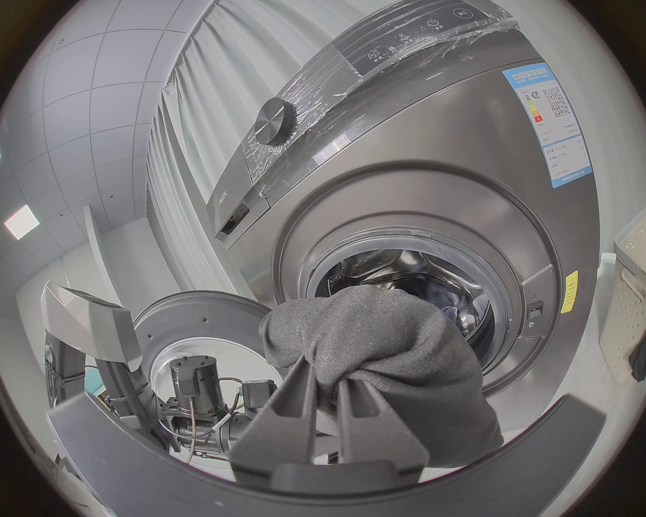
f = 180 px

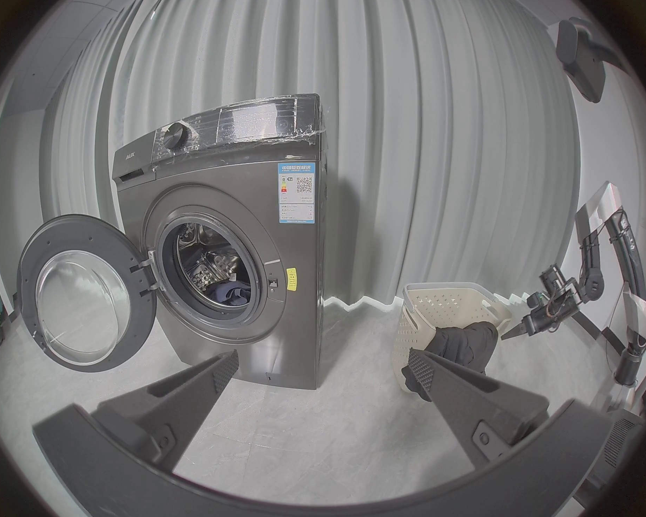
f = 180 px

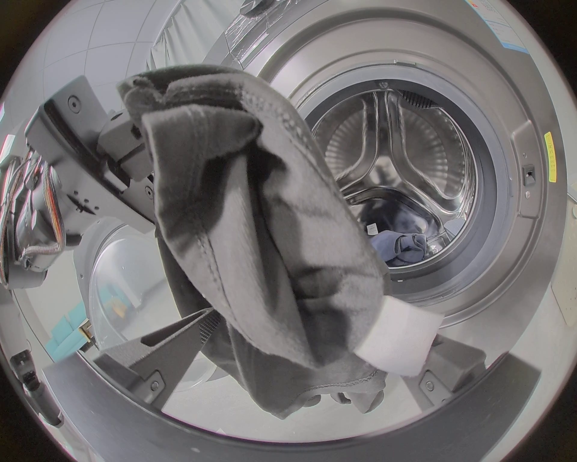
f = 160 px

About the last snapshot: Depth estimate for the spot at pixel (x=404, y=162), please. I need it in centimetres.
32.9 centimeters

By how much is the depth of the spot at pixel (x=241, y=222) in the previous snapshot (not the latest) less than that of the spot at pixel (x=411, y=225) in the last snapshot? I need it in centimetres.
7.7 centimeters

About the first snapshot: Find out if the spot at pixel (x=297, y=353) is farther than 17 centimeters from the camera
no

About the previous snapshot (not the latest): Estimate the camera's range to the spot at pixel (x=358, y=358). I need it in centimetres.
73.1 centimeters

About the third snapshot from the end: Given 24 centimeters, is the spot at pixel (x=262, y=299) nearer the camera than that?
no

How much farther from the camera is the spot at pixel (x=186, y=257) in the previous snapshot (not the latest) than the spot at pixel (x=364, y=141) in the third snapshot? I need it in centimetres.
23.0 centimeters

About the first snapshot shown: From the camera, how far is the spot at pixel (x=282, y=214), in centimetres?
24.3 centimeters

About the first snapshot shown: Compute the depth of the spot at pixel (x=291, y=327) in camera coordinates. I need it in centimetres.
8.6 centimeters

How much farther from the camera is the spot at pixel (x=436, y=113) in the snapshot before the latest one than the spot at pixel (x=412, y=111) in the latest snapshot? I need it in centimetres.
37.7 centimeters

